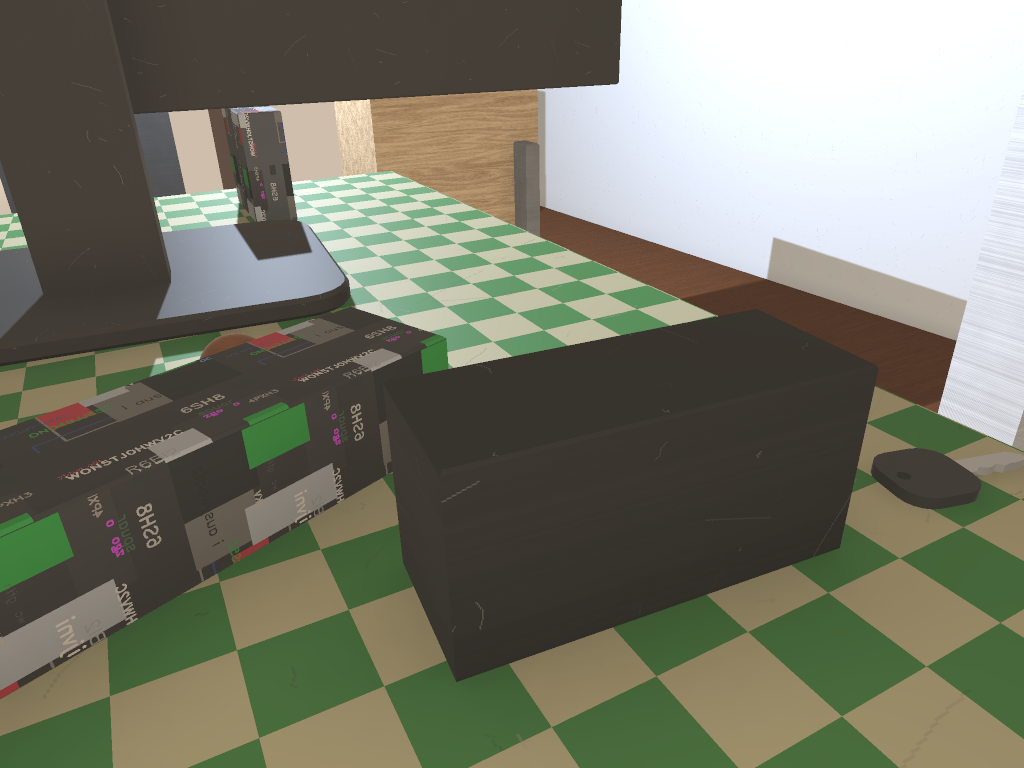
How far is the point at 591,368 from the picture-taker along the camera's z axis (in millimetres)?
166

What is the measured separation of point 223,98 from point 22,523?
282 millimetres

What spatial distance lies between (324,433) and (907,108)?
262.3 cm

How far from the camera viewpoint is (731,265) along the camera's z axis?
3093 millimetres

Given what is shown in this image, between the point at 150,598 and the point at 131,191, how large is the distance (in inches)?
9.46

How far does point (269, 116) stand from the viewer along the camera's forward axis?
48.4cm

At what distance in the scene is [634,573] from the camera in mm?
159

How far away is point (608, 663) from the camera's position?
0.511ft

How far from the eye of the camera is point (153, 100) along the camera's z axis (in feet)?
1.162

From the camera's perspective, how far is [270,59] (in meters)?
0.367

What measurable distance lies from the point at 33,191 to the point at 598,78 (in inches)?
11.90

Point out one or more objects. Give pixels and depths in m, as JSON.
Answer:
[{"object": "block", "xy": [619, 477], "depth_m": 0.146}]

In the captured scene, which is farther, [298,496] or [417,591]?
[298,496]

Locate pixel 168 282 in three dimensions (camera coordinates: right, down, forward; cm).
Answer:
(-17.1, -5.0, 36.5)

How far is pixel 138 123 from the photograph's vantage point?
200.6cm

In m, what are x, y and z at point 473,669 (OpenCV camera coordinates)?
(-0.008, 0.059, 0.152)

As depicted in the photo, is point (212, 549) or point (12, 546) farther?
point (212, 549)

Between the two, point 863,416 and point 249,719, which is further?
point 863,416
